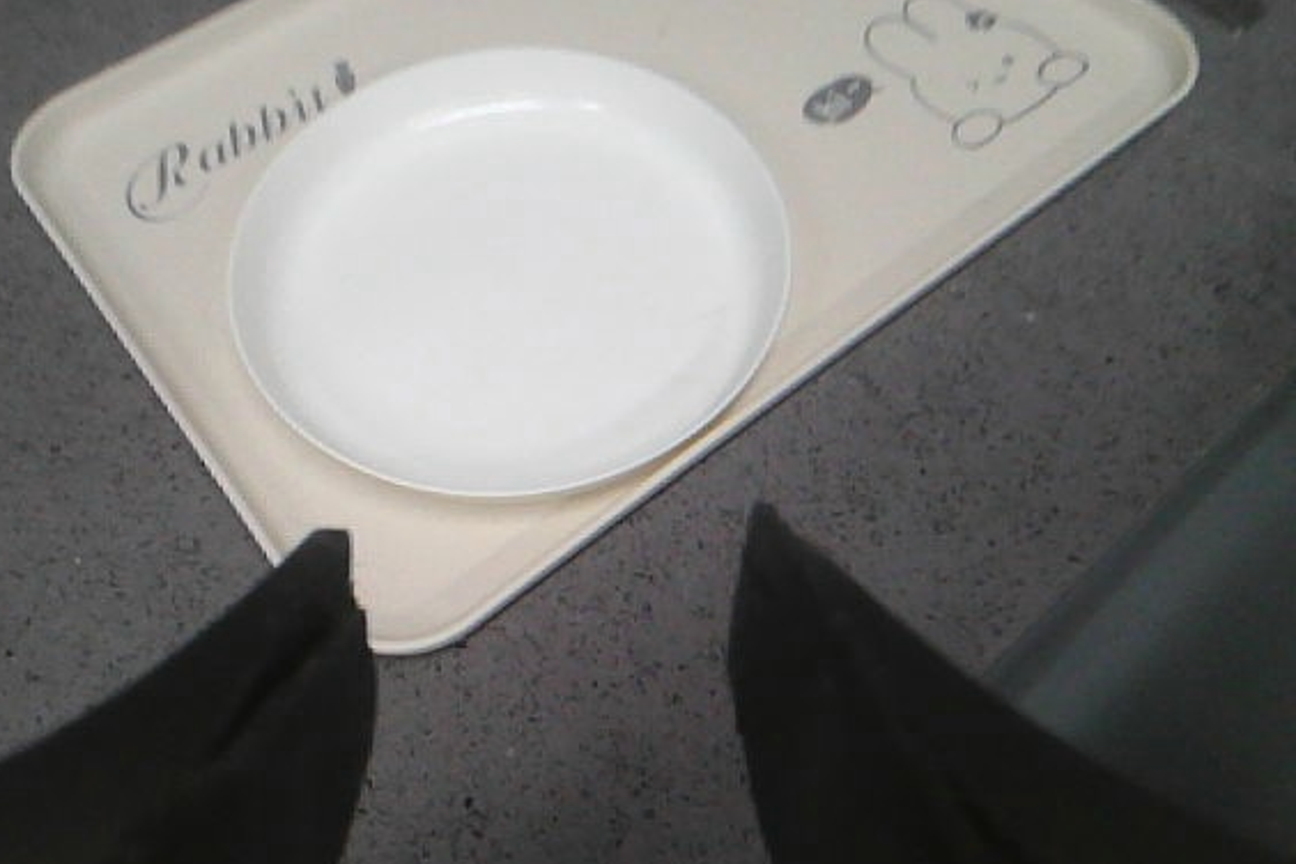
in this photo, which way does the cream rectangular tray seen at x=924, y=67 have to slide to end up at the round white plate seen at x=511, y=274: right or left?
left
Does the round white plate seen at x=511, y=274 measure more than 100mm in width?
yes
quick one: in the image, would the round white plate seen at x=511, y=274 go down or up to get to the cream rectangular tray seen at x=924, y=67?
up
